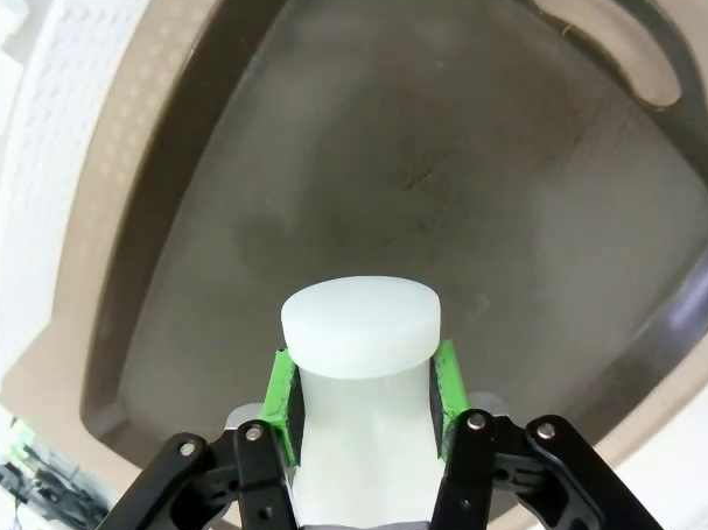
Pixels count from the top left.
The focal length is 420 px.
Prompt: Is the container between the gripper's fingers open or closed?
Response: Closed

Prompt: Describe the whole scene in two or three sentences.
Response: A black gripper with green-edged fingertips holds a white cylindrical container with a rounded lid. Behind it is a greyish-brown tray or bin with a lighter tan rim and an oblong handle opening. White surfaces show at the edges of the view, with some blurry dark items in the lower left corner.

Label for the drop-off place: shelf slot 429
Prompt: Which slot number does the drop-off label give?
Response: Slot 429

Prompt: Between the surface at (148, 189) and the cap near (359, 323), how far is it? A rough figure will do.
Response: Around 5 in.

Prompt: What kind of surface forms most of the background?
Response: Most of the background is the smooth, slightly scuffed greyish-brown surface of a tray or bin.

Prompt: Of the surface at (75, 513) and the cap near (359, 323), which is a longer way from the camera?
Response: My answer is the surface at (75, 513).

